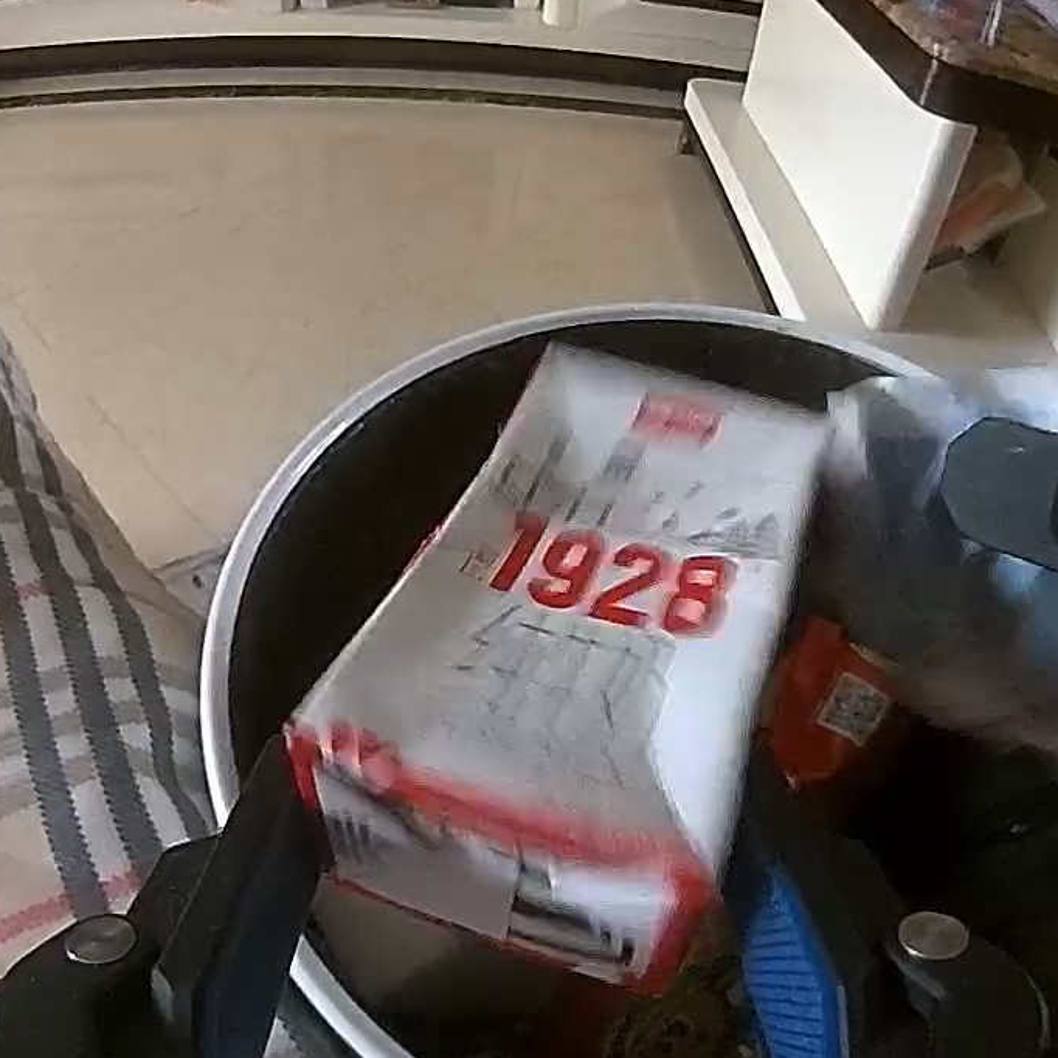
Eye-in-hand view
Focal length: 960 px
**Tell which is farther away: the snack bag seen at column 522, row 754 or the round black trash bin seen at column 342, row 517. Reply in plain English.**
Given the snack bag seen at column 522, row 754 and the round black trash bin seen at column 342, row 517, the farther one from the lens is the round black trash bin.

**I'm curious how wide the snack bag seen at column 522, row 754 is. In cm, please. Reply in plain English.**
Edge to edge, the snack bag seen at column 522, row 754 spans 4.3 centimetres.

